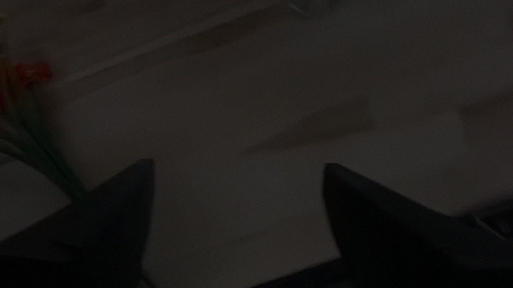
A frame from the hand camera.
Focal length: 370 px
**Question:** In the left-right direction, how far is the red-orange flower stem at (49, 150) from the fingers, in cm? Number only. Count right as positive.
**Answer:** -14.0

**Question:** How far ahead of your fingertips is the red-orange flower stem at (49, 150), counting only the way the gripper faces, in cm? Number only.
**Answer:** 16.8

